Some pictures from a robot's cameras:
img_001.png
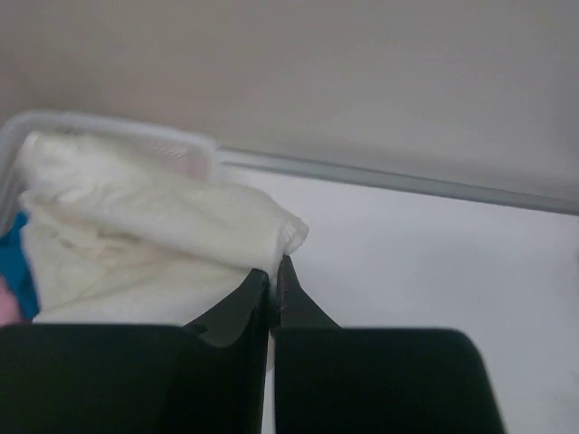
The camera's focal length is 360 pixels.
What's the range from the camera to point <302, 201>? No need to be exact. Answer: 57 cm.
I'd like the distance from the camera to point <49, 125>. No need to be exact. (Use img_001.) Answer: 44 cm.
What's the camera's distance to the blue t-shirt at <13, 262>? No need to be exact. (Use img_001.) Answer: 39 cm.
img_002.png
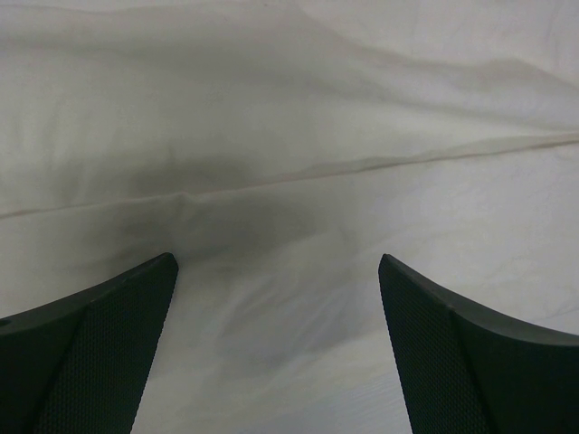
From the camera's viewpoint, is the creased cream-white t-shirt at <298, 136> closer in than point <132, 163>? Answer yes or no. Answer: No.
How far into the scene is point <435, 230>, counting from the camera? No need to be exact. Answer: 19 cm.
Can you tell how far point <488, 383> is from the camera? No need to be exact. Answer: 7 cm.
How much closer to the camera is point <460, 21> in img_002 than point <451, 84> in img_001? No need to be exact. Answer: 24 cm.
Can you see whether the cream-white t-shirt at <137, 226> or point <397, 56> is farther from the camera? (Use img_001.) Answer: Point <397, 56>.
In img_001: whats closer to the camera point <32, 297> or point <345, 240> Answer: Point <32, 297>.
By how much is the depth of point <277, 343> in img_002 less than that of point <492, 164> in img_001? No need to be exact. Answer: 41 cm.
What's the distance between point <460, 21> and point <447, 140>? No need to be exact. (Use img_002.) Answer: 6 cm.
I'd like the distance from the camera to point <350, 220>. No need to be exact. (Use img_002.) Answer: 17 cm.
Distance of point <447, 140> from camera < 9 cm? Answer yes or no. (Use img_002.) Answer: No.
